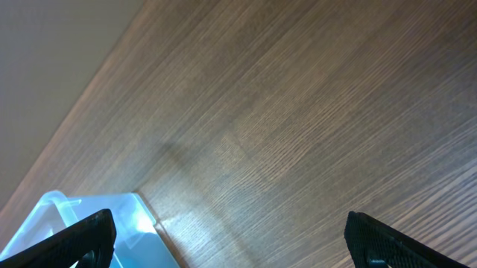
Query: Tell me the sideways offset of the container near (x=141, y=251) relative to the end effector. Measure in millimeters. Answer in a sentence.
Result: The arm's lateral step to align the jaws with the container is 135 mm left.
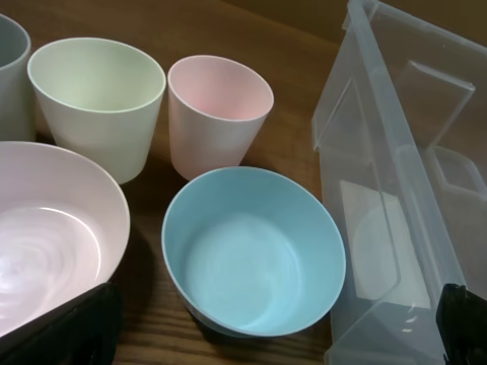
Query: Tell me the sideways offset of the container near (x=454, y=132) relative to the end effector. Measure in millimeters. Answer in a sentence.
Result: The arm's lateral step to align the jaws with the container near (x=454, y=132) is 224 mm right.
